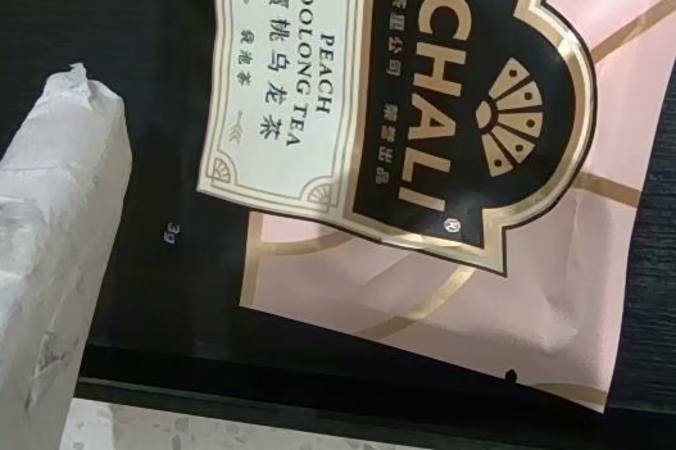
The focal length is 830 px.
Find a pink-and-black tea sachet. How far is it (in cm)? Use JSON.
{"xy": [443, 96], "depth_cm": 12.9}
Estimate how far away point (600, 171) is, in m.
0.126
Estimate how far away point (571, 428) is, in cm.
13.8
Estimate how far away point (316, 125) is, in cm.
13.7
